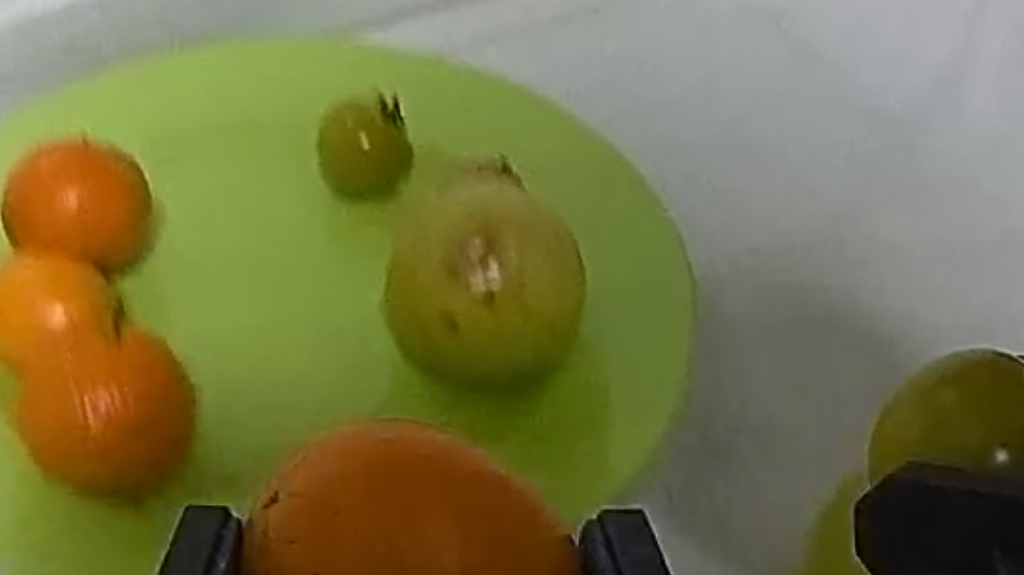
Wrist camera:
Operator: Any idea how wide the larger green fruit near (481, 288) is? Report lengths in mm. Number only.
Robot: 47
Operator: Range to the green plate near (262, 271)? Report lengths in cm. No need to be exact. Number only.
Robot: 32
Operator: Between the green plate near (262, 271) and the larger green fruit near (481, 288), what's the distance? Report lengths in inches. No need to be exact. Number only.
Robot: 3
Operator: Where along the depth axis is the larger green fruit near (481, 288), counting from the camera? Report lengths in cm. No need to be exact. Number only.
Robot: 26
